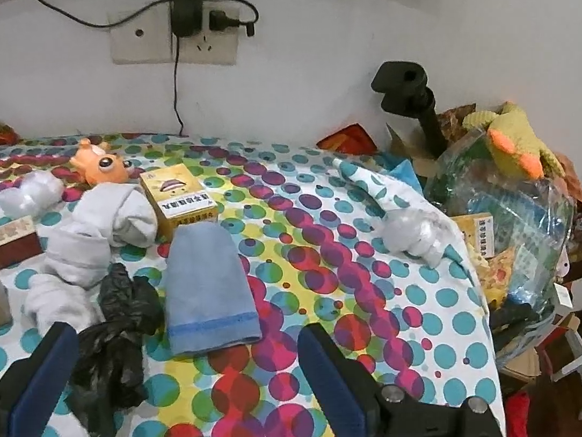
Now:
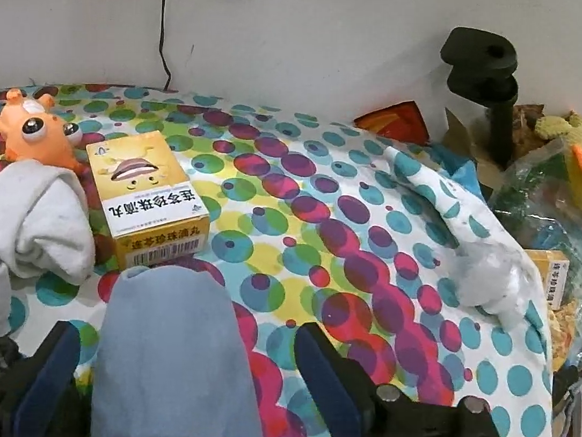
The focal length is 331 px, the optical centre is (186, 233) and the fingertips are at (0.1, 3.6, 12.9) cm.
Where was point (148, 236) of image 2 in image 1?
[185, 218]
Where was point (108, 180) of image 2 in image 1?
[158, 191]
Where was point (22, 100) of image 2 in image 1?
[90, 146]
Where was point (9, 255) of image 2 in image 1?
[109, 231]
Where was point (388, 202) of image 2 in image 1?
[336, 195]
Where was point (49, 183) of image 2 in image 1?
[129, 191]
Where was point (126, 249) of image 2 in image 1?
[174, 225]
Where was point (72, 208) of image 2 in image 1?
[145, 202]
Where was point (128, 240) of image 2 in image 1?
[174, 220]
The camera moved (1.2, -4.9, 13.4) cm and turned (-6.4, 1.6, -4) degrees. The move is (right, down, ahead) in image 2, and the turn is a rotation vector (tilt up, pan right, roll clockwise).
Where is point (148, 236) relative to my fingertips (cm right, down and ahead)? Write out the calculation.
In image 1: (185, 218)
Lens distortion: small
Without the rotation = (185, 218) rotated by (6.4, -1.6, 4) degrees = (178, 180)
Parallax in y = 180 - 236 = -56 px
Pixels from centre = 180 - 233 = -53 px
Depth = (focal length * move down - pixels from centre * move ahead) / parallax = (331 * (-4.9) - (-53) * 13.4) / (-56) = (-1621.9 - (-710.2)) / (-56) = -911.7 / (-56) = 16.3 cm
Right of the camera = (x - centre x) * depth / focal length = (148 - 186) * 16.3 / 331 = -1.9 cm
Down from the camera = (y - centre y) * depth / focal length = (236 - 233) * 16.3 / 331 = 0.1 cm
Offset = (right, down, depth) - fingertips = (-1.9, 0.1, 16.3) - (0.1, 3.6, 12.9) = (-2.0, -3.5, 3.4) cm
Between the fingers? no
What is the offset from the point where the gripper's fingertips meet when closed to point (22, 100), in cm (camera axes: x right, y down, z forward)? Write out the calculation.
In image 1: (90, 146)
Lens distortion: too large to triangulate
Depth ≈ 21.3 cm
Right of the camera ≈ -12.4 cm
Down from the camera ≈ -10.1 cm
Offset = (right, down, depth) - fingertips = (-12.4, -10.1, 21.3) - (0.1, 3.6, 12.9) = (-12.5, -13.7, 8.4) cm
Between the fingers? no
